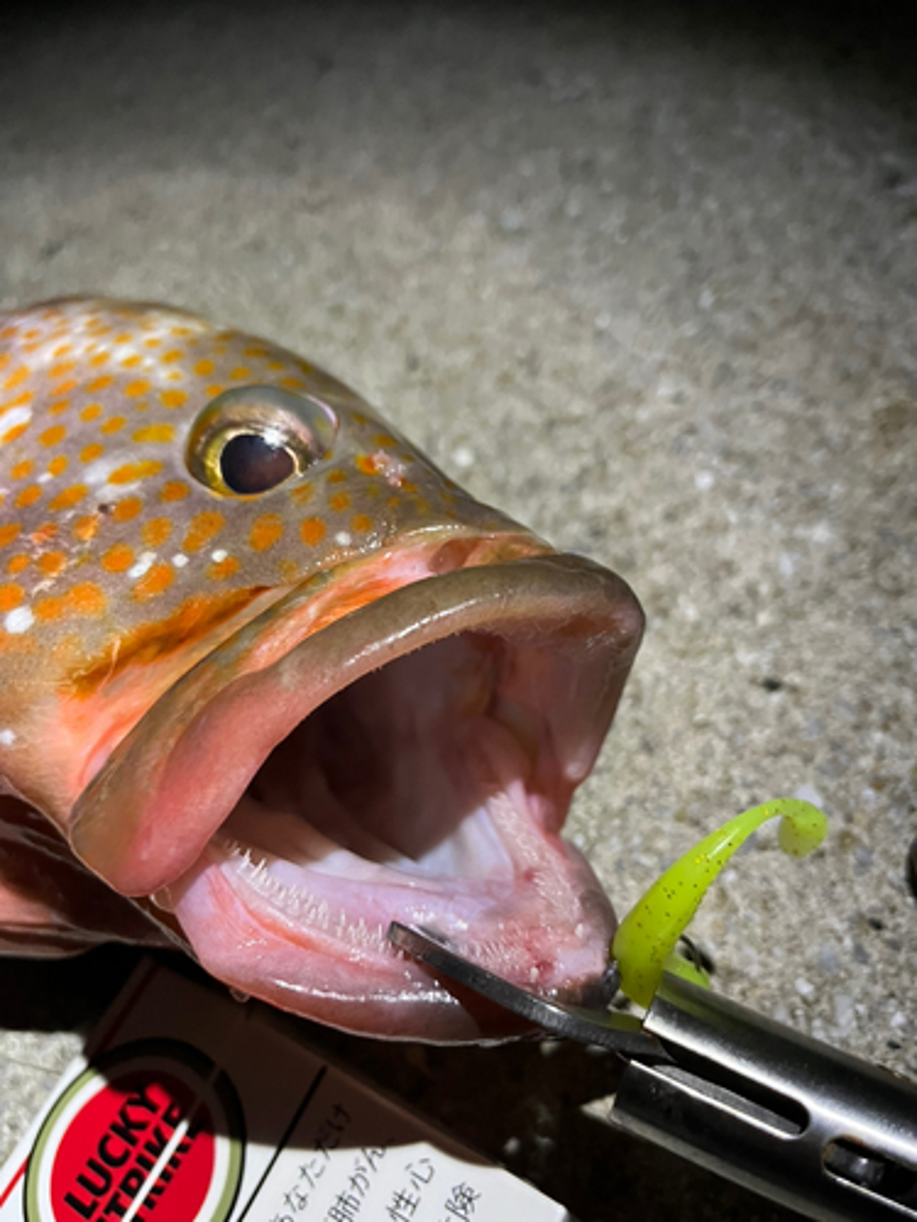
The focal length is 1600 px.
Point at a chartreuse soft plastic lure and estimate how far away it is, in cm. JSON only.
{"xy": [690, 890], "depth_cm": 18.0}
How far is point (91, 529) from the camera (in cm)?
18.5
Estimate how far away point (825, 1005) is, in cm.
22.8
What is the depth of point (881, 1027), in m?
0.225
